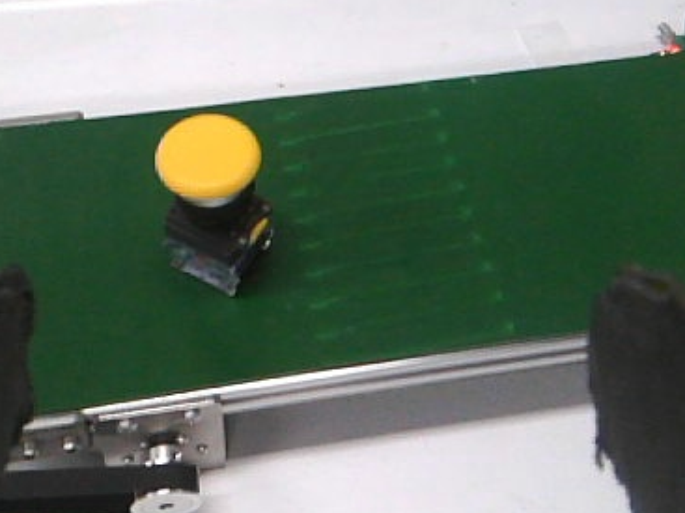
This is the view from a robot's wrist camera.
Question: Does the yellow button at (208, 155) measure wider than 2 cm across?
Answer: yep

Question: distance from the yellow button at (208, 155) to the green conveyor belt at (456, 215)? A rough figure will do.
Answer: 13 cm

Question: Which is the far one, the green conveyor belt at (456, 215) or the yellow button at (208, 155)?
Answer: the green conveyor belt

